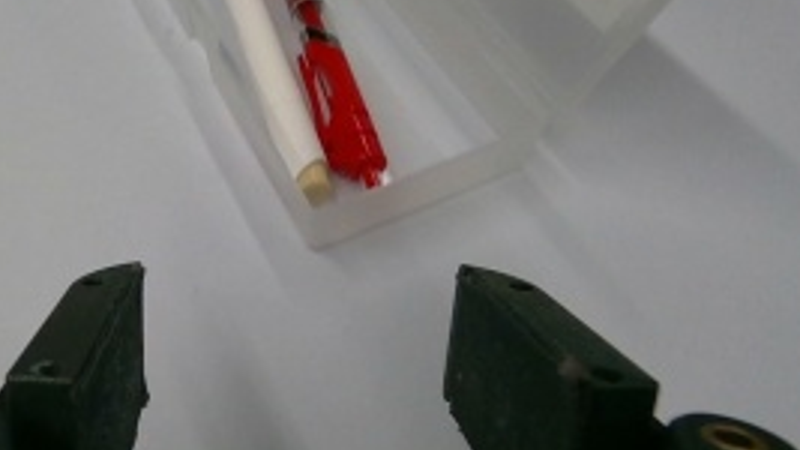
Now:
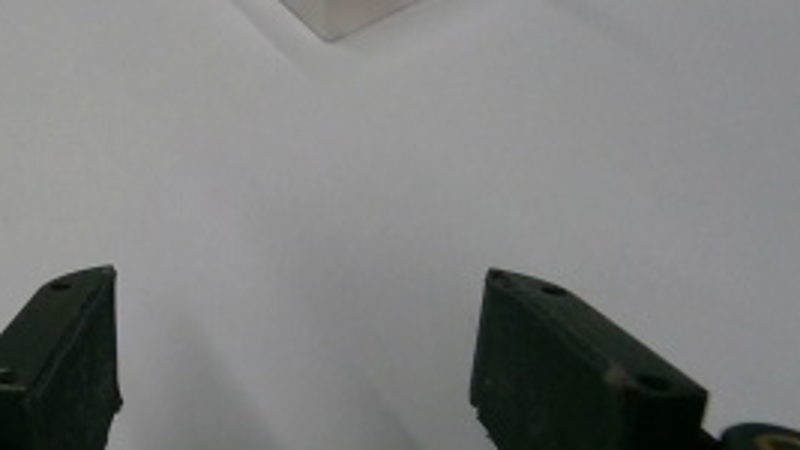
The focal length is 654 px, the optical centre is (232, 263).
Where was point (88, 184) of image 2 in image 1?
hidden
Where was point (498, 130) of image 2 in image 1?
hidden
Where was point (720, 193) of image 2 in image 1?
out of view
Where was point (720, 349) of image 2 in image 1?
out of view
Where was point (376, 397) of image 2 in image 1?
out of view
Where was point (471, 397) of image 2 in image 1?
on the gripper
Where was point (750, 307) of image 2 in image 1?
out of view
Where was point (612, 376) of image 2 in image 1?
on the gripper
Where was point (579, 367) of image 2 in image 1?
on the gripper
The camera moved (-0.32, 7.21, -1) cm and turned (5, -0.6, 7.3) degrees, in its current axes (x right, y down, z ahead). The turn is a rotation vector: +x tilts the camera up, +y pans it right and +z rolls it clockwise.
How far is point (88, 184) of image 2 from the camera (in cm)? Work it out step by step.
In image 1: hidden, so can't triangulate
Estimated depth ≈ 16.6 cm
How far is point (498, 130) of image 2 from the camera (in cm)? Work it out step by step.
In image 1: hidden, so can't triangulate
Estimated depth ≈ 15.7 cm
